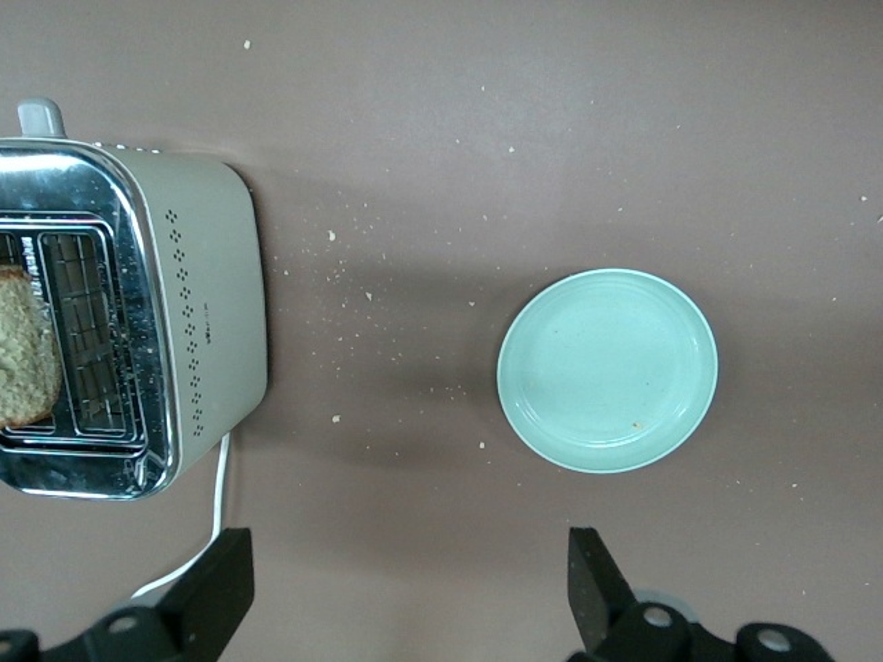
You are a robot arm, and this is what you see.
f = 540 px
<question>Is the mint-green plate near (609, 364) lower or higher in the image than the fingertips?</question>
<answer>higher</answer>
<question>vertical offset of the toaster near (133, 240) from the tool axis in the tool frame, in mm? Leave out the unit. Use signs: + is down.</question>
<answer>-107</answer>
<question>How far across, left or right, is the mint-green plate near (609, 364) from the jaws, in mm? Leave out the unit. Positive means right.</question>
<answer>+164</answer>
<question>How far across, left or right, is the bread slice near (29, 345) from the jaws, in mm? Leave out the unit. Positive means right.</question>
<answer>-274</answer>
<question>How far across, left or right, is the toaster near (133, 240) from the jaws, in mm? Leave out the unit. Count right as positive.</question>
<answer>-184</answer>
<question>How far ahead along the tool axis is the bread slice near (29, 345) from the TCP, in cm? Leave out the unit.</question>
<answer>20.1</answer>
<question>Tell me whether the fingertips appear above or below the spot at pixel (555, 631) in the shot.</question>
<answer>above</answer>
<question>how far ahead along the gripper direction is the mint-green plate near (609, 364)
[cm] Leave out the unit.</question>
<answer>34.3</answer>
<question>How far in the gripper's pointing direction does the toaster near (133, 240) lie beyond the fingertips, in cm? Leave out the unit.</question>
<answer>17.5</answer>
